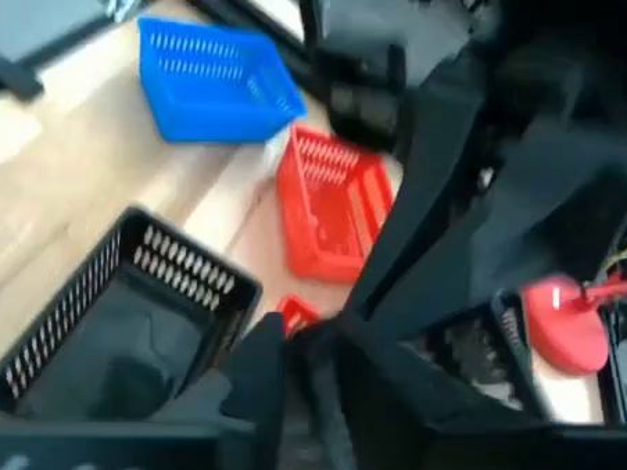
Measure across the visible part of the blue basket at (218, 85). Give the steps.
Actual size ≈ 12.0 cm
Edges: (222, 29), (222, 142)
Size in the image = 142 − 29 = 113 px
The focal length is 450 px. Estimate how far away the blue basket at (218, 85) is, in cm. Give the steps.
Distance = focal length × actual size / size in the image = 450 × 12.0 / 113 = 47.8 cm
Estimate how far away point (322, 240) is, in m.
0.455
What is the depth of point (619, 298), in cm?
59.8
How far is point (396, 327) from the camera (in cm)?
12.9
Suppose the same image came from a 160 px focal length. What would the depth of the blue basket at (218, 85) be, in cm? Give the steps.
Distance = focal length × actual size / size in the image = 160 × 12.0 / 113 = 17.0 cm
